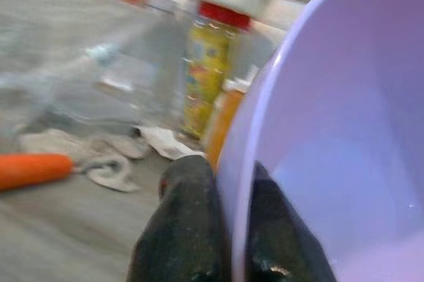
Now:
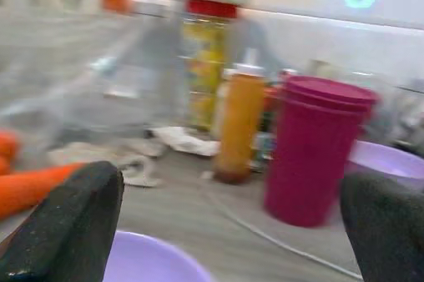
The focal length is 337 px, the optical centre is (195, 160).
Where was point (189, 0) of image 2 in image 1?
[203, 3]
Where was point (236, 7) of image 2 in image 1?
[250, 19]
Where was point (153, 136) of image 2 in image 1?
[139, 135]
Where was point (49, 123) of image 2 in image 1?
[30, 105]
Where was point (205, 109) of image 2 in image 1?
[199, 117]
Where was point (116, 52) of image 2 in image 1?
[117, 41]
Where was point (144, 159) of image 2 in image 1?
[123, 160]
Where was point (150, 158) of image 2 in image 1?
[130, 159]
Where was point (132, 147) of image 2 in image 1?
[113, 144]
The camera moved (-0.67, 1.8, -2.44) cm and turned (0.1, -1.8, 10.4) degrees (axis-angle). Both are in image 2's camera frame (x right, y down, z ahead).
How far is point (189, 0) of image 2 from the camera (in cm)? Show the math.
Same point in image 1: (203, 3)
Lens distortion: small
Corrected for the turn = (203, 3) rotated by (-0.1, 1.8, -10.4) degrees = (185, 4)
Parallax in x = 185 - 189 = -4 px, too small to triangulate
Depth by eye: about 60.1 cm
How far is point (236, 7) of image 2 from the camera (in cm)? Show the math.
Same point in image 1: (250, 19)
Lens distortion: small
Corrected for the turn = (250, 19) rotated by (-0.1, 1.8, -10.4) degrees = (234, 10)
Parallax in y = 10 - 7 = 3 px, too small to triangulate
Depth by eye: about 59.3 cm
